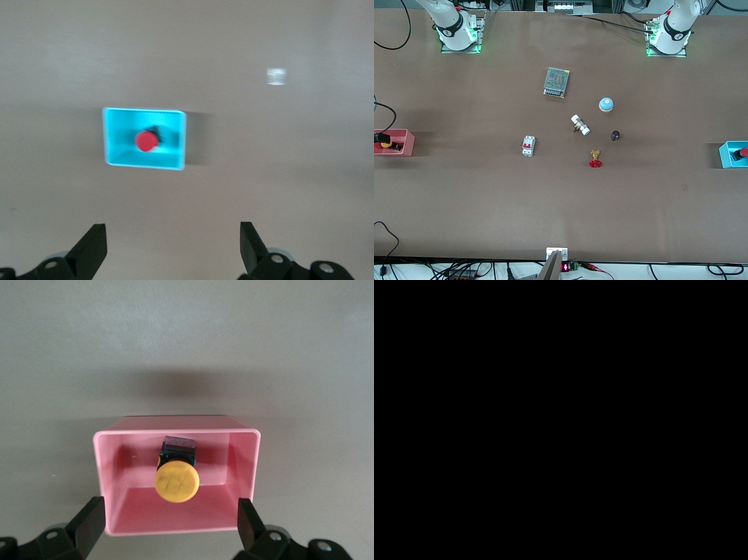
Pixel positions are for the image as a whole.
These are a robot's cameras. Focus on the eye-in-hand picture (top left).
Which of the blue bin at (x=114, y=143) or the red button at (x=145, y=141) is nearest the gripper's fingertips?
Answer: The red button.
